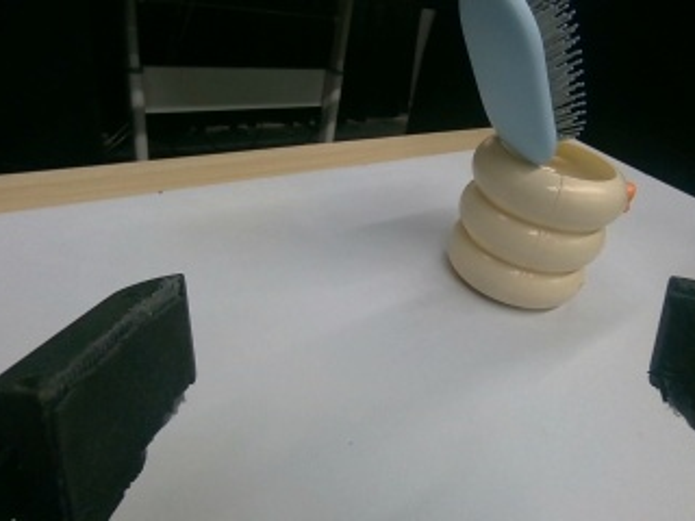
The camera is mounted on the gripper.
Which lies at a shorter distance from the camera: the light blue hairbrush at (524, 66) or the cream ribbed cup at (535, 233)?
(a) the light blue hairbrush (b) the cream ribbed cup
a
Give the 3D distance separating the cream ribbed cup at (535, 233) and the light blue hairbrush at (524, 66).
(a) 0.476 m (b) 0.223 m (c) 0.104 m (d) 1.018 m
c
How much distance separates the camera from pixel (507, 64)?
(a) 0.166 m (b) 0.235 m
b
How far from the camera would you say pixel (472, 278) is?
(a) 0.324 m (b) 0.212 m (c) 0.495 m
a
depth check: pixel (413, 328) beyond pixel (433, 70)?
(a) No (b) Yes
a
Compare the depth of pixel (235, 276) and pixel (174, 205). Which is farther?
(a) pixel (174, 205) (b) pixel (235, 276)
a
